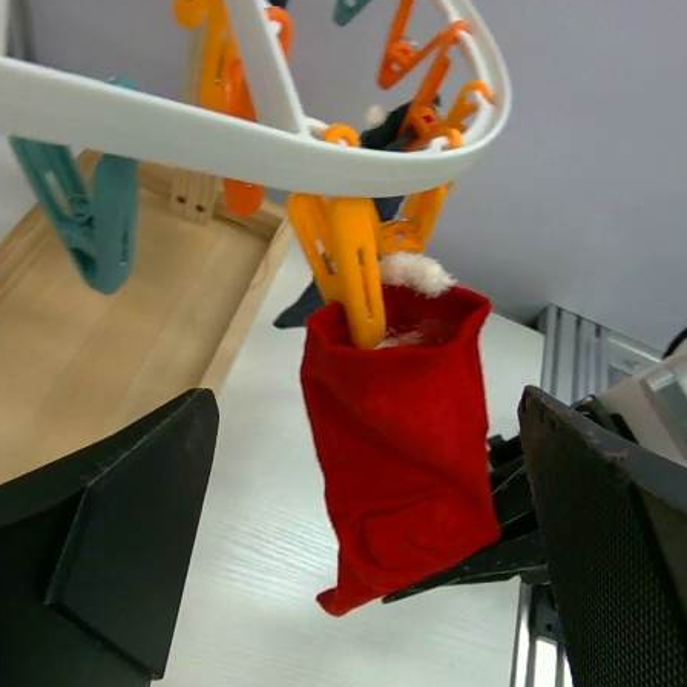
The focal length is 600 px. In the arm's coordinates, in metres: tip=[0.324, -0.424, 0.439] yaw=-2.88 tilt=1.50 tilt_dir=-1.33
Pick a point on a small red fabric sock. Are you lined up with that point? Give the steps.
Small red fabric sock: pixel (396, 413)
Spot straight below the gripper: (216, 644)
Gap right in the picture ≈ 0.031 m
Gap up in the picture ≈ 0.031 m
Picture right, in the arm's axes = (cos(yaw), sin(yaw)) = (cos(-2.88), sin(-2.88)) = (-0.966, -0.259)
Picture up, in the arm's axes = (-sin(yaw), cos(yaw)) = (0.259, -0.966)
Move = gap right × picture right + gap up × picture up = 0.031 × (-0.966, -0.259) + 0.031 × (0.259, -0.966) = (-0.022, -0.038) m
Goal = tip + move = (0.324, -0.424) + (-0.022, -0.038) = (0.302, -0.462) m
Length of the move = √((-0.022)² + (-0.038)²) = 0.044 m
Lined up (within 0.02 m)? 0.044 ≥ 0.02, so no
